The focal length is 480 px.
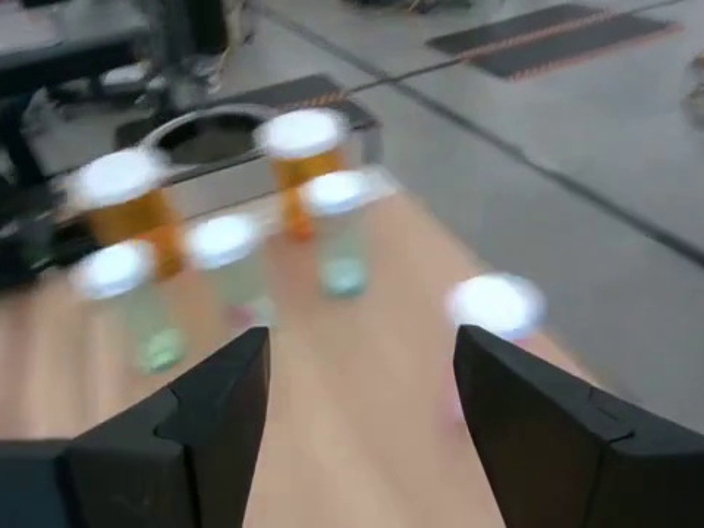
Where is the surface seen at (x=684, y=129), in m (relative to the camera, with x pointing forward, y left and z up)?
(2.375, -1.599, 0.648)

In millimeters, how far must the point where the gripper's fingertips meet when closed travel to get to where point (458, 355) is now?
20

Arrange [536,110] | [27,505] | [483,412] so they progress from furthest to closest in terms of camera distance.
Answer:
1. [536,110]
2. [483,412]
3. [27,505]

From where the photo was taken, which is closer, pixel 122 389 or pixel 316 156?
pixel 316 156

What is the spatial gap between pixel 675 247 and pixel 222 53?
315.2 centimetres

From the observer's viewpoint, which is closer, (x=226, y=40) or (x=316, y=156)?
(x=316, y=156)

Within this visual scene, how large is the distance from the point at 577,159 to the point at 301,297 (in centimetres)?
232.4

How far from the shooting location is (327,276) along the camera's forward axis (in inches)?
9.78

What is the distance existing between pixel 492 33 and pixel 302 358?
391.5 cm

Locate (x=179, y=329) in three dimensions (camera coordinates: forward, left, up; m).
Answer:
(0.243, 0.091, -0.034)

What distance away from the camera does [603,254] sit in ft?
5.757

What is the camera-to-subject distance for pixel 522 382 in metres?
0.078

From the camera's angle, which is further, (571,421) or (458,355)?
(458,355)

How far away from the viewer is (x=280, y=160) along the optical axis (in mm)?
256

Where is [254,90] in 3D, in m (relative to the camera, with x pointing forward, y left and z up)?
(3.113, 0.653, 1.158)

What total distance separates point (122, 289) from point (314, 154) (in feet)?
0.398

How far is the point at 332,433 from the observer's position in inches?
7.62

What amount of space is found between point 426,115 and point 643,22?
1945 mm

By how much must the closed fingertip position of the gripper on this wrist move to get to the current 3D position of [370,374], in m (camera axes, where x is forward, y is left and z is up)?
(0.104, -0.005, -0.031)

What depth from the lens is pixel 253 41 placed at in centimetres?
398.5

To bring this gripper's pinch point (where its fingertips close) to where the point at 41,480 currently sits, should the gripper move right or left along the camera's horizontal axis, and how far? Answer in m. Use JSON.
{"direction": "left", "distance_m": 0.025}

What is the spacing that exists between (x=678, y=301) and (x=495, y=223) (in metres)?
0.665

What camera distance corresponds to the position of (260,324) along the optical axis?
0.229m

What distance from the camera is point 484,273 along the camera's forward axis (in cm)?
25.7

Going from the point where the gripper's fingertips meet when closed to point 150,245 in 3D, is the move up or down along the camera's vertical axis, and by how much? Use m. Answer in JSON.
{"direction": "up", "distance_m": 0.029}

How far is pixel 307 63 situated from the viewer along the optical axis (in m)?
3.439

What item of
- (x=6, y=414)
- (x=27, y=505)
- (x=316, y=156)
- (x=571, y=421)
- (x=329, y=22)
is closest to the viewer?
(x=27, y=505)
